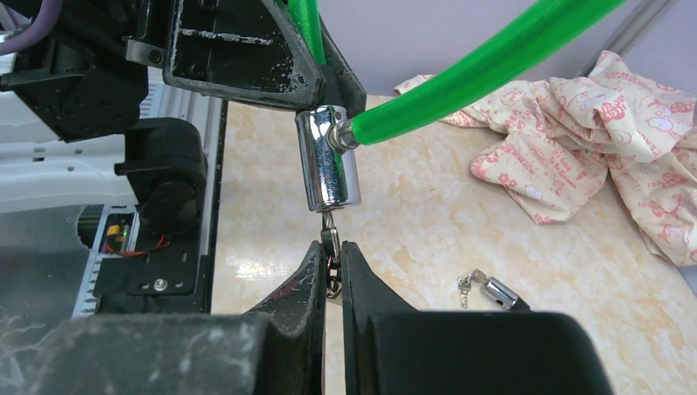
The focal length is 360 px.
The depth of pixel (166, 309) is 38.8 centimetres.
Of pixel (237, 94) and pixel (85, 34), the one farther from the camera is pixel (85, 34).
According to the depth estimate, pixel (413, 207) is 53.0 centimetres from the camera.
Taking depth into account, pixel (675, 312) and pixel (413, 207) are 41.3 centimetres apart.
